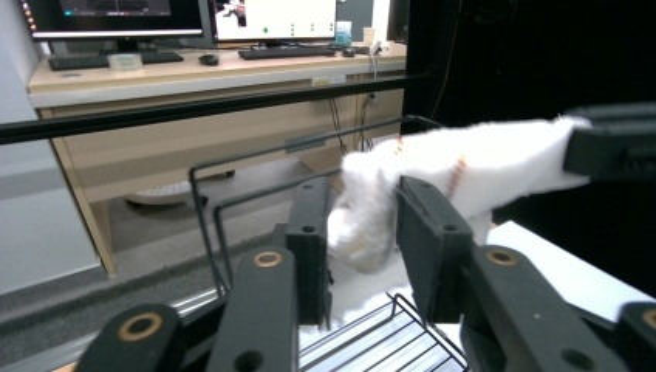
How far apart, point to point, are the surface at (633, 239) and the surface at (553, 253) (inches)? Straight-line distance, the surface at (633, 239) to the surface at (553, 253): 30.3 in.
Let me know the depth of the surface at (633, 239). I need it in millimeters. The distance from the camera to the surface at (633, 239) is 1039 mm.
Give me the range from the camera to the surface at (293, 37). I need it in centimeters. The camera sees the surface at (293, 37) at a depth of 163.8 cm.
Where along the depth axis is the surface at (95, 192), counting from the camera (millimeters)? The estimated depth of the surface at (95, 192) from the camera is 1197 mm.
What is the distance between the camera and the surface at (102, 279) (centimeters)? From where the picture was taken, the surface at (102, 279) is about 130.1 cm away.
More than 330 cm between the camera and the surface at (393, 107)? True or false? False
